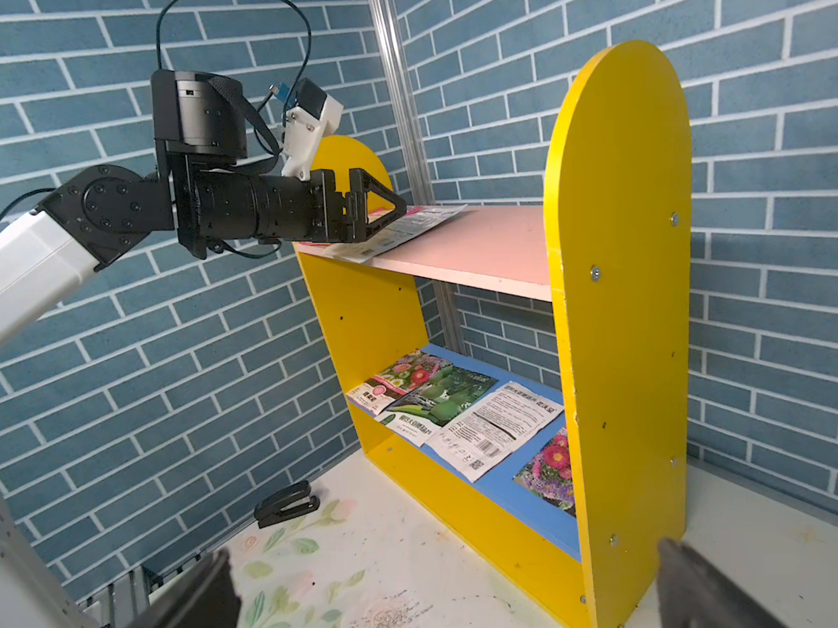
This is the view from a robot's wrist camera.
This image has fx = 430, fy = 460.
lateral correction for the blue board at (x=545, y=518)	right
fingertip plane to the blue board at (x=545, y=518)	26.2 cm
